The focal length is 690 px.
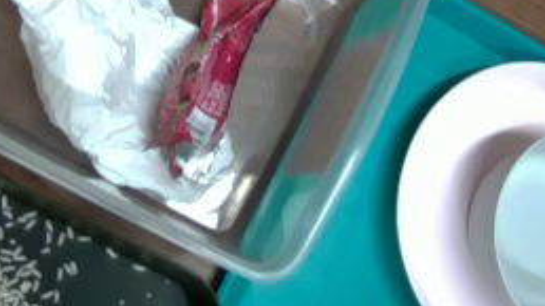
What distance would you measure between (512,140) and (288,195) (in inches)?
6.30

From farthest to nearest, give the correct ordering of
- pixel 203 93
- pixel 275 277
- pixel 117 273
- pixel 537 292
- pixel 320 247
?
1. pixel 537 292
2. pixel 320 247
3. pixel 117 273
4. pixel 203 93
5. pixel 275 277

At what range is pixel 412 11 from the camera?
319 mm

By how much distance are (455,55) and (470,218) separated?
0.329ft

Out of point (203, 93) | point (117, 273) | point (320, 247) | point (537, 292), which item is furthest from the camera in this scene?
point (537, 292)

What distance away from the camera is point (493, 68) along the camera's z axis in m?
0.42

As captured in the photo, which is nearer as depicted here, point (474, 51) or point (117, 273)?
point (117, 273)

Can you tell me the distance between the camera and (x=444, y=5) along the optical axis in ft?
1.39

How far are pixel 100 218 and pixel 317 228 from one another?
13.2 centimetres

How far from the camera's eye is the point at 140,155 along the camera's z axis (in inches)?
13.73

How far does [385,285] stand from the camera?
1.357ft

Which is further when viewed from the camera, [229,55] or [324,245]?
[324,245]

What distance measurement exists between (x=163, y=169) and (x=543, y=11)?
27.6 centimetres

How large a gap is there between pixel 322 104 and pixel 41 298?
18.0cm

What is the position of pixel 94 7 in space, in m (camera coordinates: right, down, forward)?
(-0.091, -0.074, 0.340)

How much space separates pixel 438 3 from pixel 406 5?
0.367ft

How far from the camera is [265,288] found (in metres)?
0.39

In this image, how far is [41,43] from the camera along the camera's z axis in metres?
0.33

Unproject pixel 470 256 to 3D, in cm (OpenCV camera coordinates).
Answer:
(11.5, 6.0, 41.9)

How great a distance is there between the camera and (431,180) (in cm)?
41.7

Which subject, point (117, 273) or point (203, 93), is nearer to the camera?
point (203, 93)

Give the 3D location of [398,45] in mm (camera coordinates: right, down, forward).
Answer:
(58, -50, 319)

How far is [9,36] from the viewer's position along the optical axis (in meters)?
0.36
